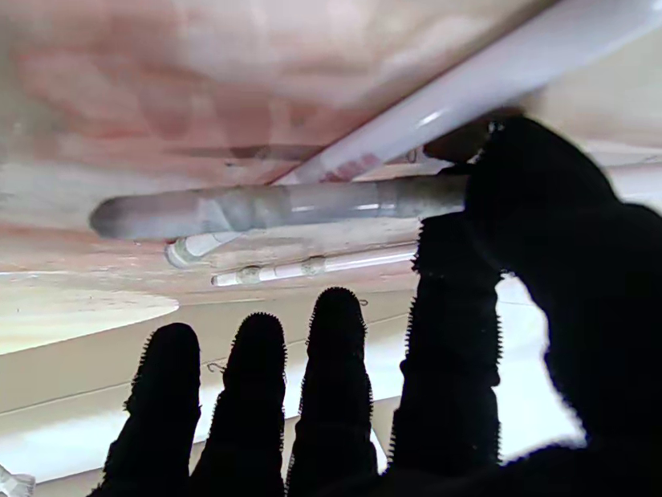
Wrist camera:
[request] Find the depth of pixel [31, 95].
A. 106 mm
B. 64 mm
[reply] B
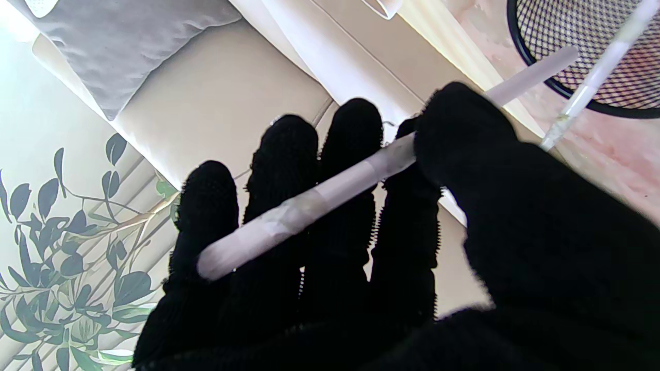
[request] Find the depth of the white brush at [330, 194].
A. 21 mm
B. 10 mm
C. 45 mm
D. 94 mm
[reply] D
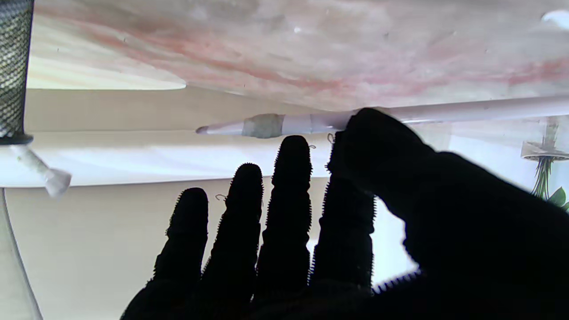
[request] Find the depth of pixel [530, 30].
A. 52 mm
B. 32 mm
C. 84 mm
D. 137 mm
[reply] D
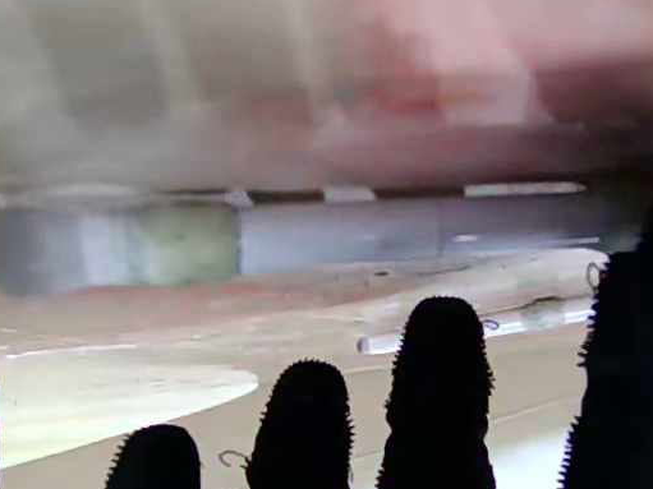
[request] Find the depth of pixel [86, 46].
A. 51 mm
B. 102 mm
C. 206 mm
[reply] A
